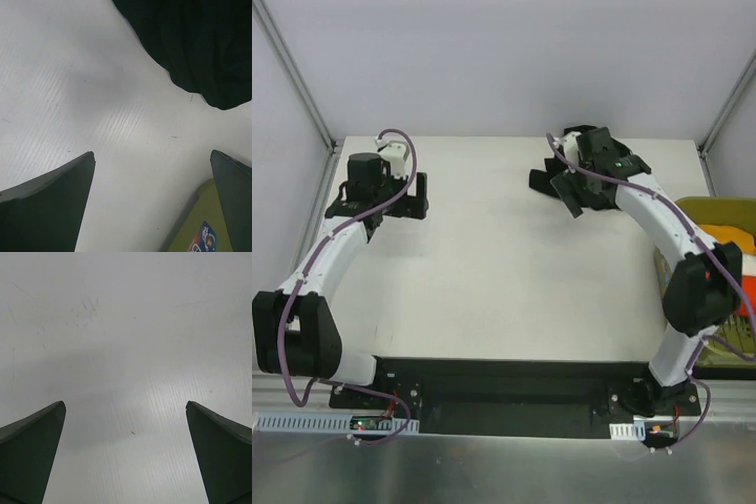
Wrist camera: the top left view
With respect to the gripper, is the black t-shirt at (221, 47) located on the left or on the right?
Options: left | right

right

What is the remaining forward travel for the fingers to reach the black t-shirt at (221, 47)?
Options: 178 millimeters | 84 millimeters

178 millimeters

